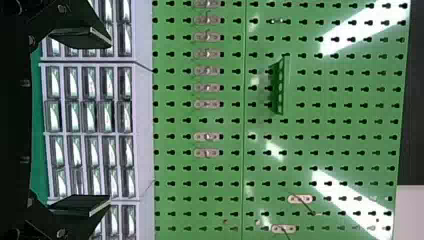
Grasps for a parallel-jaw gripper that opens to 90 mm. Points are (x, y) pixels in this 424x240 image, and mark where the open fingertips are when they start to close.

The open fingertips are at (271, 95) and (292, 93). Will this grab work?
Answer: Yes

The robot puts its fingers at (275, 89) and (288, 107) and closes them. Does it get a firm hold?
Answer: No

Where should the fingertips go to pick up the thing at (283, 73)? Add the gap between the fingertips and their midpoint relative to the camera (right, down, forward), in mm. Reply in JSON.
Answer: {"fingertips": [[271, 88], [293, 91]], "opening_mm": 63, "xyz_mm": [199, -92, 618]}

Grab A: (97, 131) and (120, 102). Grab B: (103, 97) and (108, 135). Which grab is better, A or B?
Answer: B

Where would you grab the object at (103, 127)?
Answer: [[106, 135], [107, 97]]

